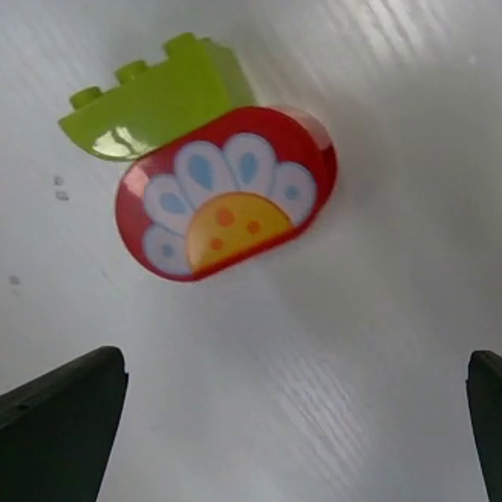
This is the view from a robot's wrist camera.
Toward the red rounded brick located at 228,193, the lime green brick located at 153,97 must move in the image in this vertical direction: down.
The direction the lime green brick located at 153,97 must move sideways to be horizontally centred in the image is right.
